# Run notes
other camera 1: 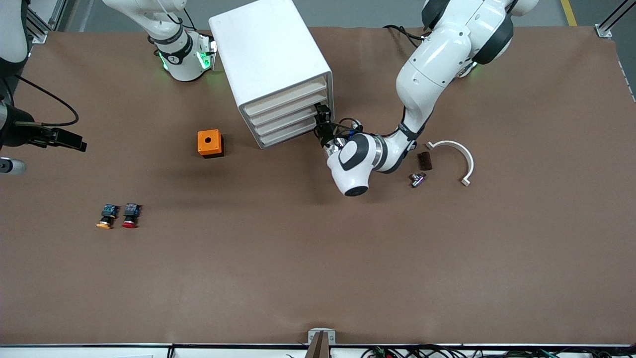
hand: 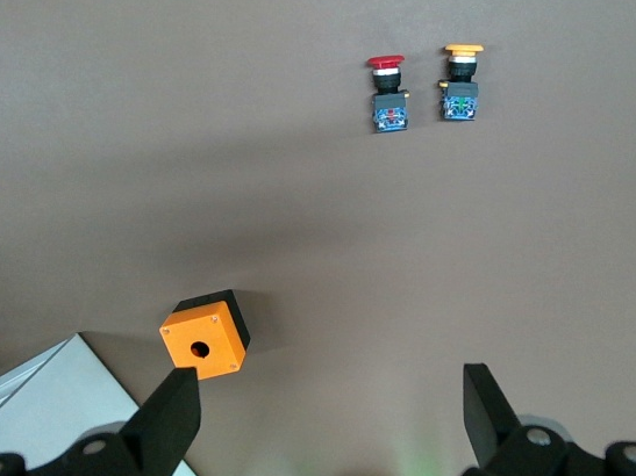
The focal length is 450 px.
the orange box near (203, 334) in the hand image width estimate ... 3.6 inches
